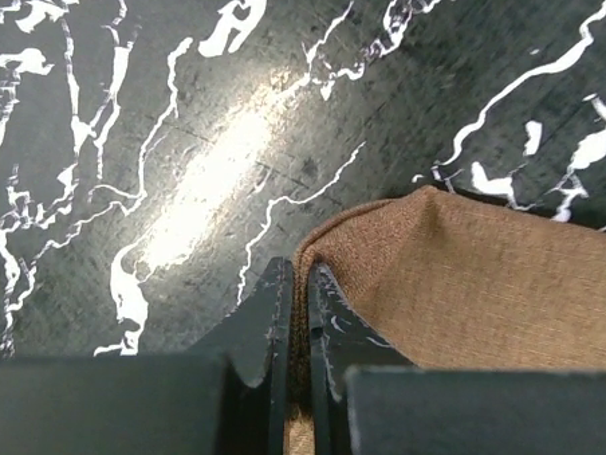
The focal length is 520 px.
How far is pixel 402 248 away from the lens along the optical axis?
0.570 ft

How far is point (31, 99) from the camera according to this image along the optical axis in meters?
0.212

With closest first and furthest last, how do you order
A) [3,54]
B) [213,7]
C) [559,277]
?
[559,277], [213,7], [3,54]

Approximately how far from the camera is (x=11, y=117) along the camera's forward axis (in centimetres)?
21.5

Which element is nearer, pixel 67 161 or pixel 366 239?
pixel 366 239

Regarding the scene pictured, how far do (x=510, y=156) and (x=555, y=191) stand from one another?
20 millimetres

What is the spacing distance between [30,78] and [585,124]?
210 mm

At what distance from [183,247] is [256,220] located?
3.3 centimetres

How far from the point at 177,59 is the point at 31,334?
140 mm

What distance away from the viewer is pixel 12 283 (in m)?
0.232

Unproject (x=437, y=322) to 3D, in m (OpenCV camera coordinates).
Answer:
(0.045, 0.032, 0.176)

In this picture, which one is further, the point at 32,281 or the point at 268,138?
the point at 32,281

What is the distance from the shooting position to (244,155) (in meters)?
0.198

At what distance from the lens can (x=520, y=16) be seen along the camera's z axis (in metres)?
0.169

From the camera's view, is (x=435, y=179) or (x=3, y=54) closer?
(x=435, y=179)

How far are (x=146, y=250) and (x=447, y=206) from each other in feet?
0.395

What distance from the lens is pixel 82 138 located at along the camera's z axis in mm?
211

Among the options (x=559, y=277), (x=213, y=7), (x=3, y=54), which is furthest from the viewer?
(x=3, y=54)

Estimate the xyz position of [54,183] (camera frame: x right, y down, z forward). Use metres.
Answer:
(-0.103, -0.018, 0.218)

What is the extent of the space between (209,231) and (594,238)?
13.8 centimetres

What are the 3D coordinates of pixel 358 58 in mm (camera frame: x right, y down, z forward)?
(20, -60, 183)

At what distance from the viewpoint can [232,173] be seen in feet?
0.659

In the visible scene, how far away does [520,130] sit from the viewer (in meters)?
0.177
